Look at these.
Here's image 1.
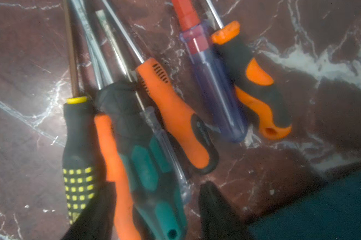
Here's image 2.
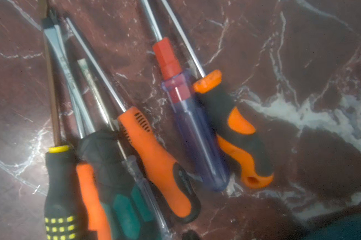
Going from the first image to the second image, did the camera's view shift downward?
no
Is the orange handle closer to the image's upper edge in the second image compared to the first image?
no
